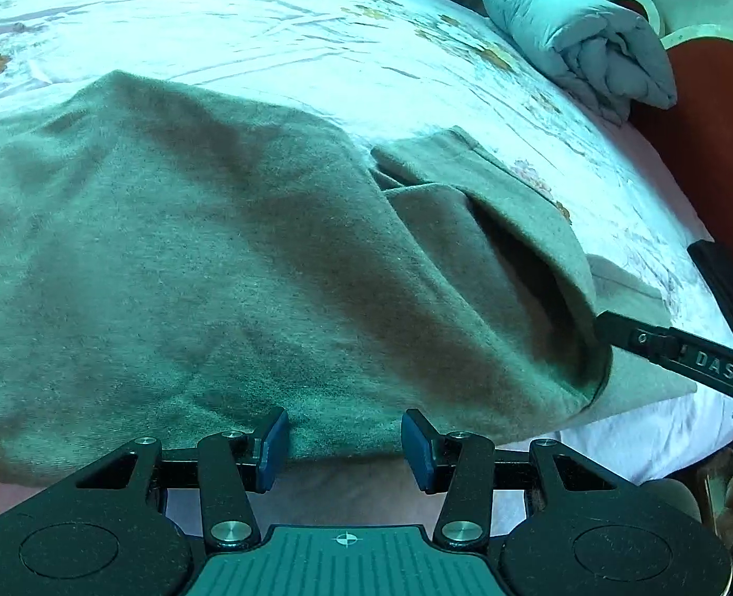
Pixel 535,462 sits 8.3 centimeters from the camera.
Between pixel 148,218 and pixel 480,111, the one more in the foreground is pixel 148,218.
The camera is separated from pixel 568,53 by 76.1 centimeters.
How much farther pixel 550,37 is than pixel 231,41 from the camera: 39.3 centimeters.
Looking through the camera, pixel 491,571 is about 5.0 centimeters away.
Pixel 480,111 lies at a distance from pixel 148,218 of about 43.0 centimeters.
